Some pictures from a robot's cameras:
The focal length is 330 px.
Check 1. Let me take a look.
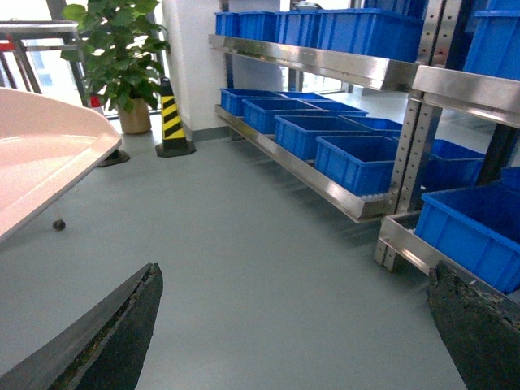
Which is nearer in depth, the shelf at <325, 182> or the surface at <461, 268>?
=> the surface at <461, 268>
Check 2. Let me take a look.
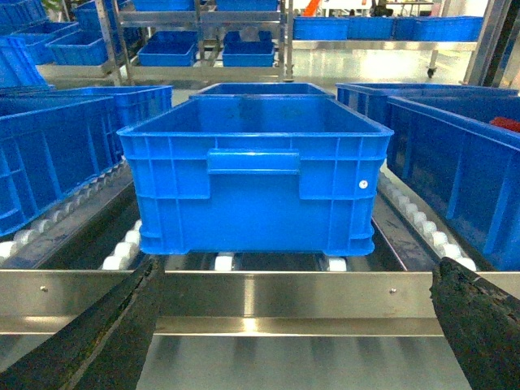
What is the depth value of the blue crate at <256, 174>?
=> 15.0in
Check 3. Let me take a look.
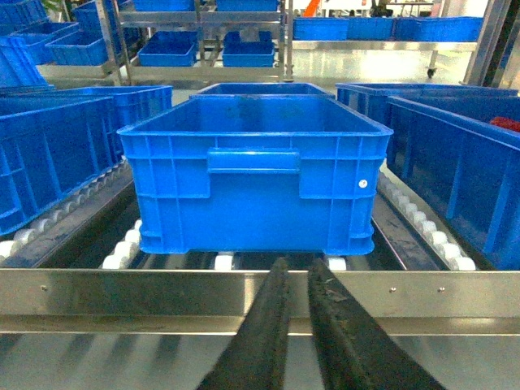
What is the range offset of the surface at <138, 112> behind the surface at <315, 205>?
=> 19.1in
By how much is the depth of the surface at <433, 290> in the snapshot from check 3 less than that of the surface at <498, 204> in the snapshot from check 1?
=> 35.6in
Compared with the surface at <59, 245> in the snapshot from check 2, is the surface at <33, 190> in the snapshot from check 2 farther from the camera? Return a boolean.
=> true
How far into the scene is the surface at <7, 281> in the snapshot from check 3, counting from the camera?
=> 15.0in
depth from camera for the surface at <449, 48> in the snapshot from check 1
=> 39.3in
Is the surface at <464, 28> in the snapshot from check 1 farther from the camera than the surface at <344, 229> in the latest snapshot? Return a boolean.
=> true
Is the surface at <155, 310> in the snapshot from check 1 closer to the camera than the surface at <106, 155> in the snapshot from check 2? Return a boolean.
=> true
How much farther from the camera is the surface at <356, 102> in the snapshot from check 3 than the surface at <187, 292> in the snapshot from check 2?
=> 21.1in
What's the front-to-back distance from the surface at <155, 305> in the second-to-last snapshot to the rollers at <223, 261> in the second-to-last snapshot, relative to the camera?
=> 13.2in
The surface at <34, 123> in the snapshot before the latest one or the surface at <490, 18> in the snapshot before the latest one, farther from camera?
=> the surface at <490, 18> in the snapshot before the latest one
